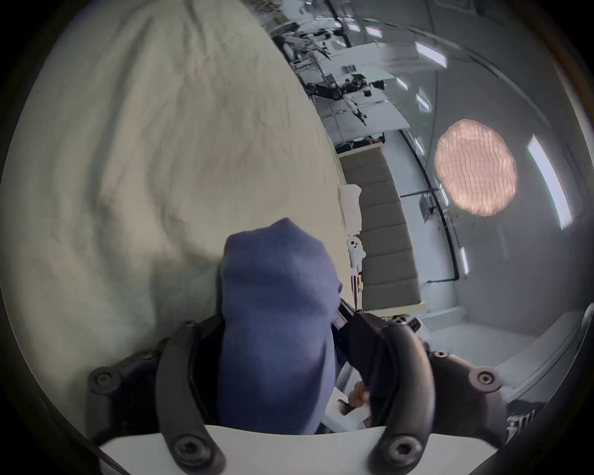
(1) Is the distance from the camera to the surface at x=427, y=257 smaller than the distance from the camera to the surface at x=199, y=113?
Solution: No
(2) Quick one: depth of the surface at x=333, y=218? Report lengths in cm.
Solution: About 50.7 cm
(3) Say which is nearer to the lens: the surface at x=338, y=86 or the surface at x=433, y=293.
Solution: The surface at x=338, y=86
(4) nearer the camera? the surface at x=209, y=250 or the surface at x=346, y=312
Solution: The surface at x=209, y=250
